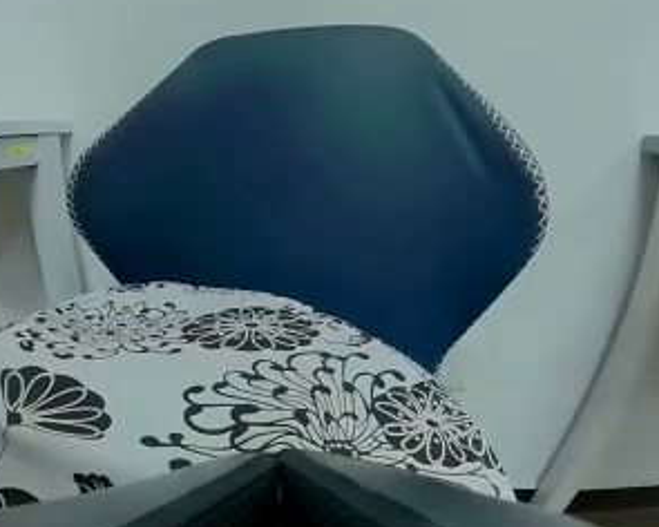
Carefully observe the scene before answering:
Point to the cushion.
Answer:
[177, 367]

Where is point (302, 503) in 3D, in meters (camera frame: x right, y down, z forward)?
(-0.006, 0.066, 0.080)

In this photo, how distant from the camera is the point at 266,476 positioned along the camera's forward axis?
0.083m

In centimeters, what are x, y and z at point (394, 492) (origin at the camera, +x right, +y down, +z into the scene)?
(1.7, 5.6, 7.3)

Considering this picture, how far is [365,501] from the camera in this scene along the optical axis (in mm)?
68

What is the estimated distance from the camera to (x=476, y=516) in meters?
0.061

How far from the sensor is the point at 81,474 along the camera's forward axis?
0.097 m

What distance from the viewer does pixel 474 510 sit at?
0.064 meters

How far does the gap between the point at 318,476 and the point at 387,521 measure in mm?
25

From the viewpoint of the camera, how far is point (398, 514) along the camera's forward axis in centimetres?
6.3

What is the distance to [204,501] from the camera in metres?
0.064

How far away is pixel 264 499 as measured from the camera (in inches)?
3.21
